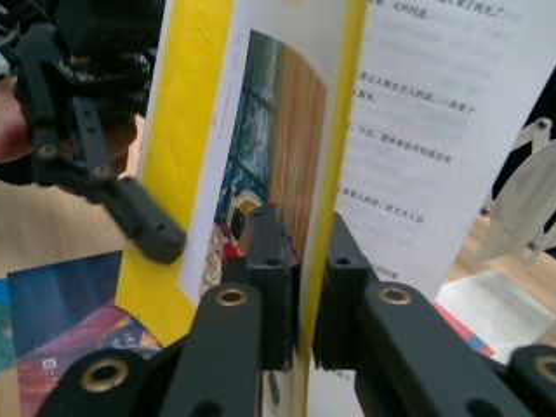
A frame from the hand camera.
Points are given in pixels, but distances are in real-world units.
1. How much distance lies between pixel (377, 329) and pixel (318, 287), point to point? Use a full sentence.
The direct distance between pixel (377, 329) and pixel (318, 287) works out to 16 millimeters.
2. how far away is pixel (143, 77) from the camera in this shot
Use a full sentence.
The photo places pixel (143, 77) at a depth of 204 millimeters.
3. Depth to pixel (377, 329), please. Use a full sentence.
The photo places pixel (377, 329) at a depth of 64 millimeters.
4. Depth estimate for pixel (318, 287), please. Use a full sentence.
From the lens, pixel (318, 287) is about 77 millimeters away.
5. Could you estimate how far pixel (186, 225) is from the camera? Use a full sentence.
Relative to the camera, pixel (186, 225) sits at a depth of 186 millimeters.
